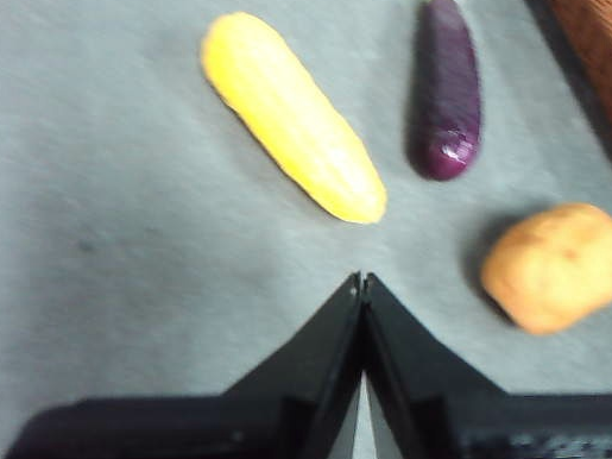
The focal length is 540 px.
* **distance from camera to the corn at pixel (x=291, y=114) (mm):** 275
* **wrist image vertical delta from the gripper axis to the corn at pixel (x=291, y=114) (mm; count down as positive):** -8
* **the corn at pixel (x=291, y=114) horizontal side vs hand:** left
